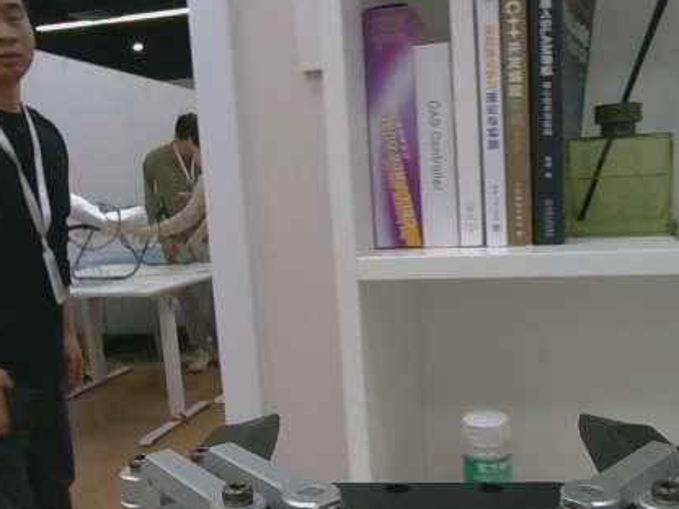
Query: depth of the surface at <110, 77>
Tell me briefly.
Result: Roughly 4.956 m.
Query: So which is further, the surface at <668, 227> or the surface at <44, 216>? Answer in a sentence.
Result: The more distant is the surface at <44, 216>.
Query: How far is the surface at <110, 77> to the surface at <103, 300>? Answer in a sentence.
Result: I'd say 1.674 m.
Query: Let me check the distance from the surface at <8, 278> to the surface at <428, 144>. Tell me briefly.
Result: Best guess: 0.922 m.
